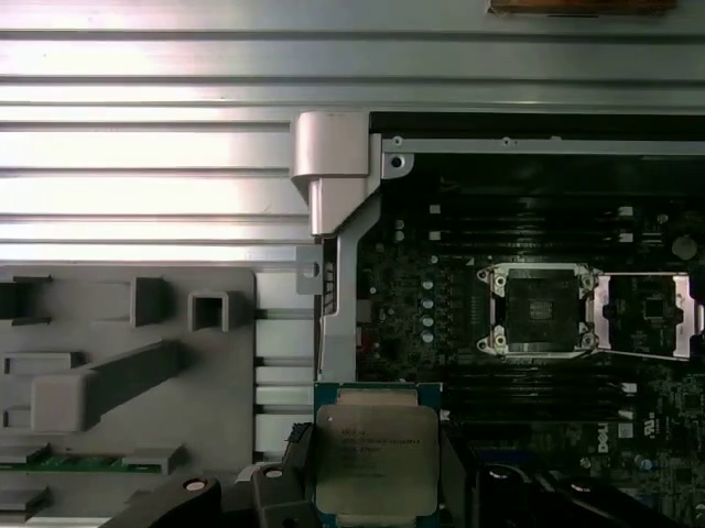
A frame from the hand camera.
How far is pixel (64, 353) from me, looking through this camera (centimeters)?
34.7
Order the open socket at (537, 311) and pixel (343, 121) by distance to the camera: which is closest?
pixel (343, 121)
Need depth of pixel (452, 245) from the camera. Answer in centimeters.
34.6
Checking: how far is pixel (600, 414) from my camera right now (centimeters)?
34.2
